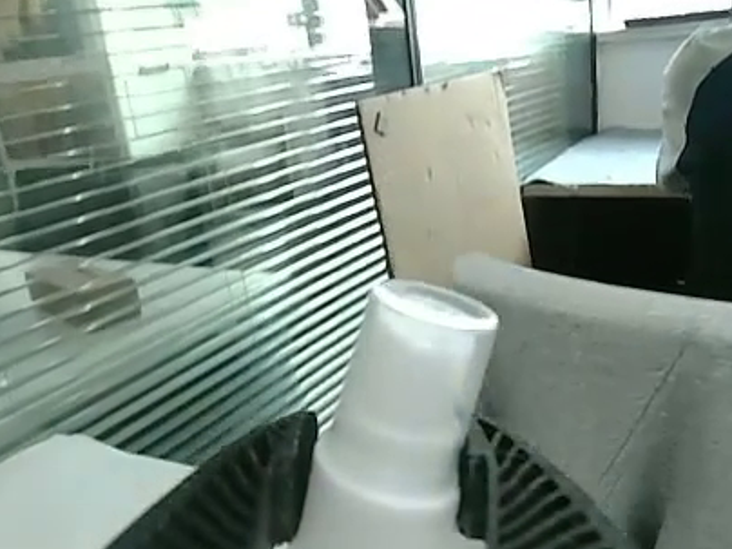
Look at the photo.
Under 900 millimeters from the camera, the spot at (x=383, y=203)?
No
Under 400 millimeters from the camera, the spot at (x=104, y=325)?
No
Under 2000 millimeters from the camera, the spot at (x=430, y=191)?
Yes
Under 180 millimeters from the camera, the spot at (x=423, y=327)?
Yes
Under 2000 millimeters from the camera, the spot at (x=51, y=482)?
Yes
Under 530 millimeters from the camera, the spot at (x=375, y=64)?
No
